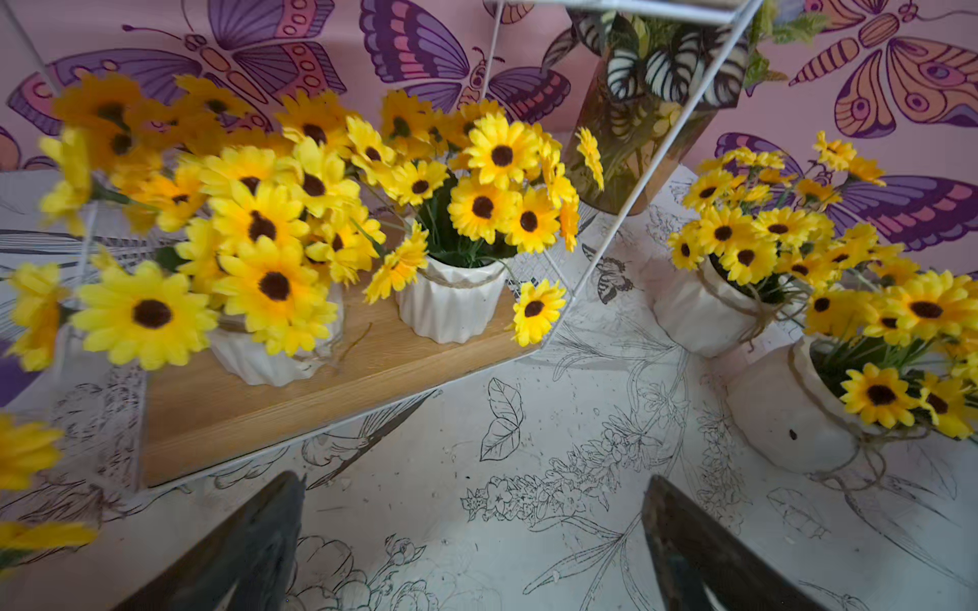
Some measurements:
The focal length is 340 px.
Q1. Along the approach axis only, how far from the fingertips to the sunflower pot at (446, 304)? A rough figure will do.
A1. That'd be 16 centimetres.

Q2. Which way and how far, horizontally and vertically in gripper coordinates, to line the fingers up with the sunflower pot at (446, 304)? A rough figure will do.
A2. Move the gripper 2 centimetres left and 3 centimetres down.

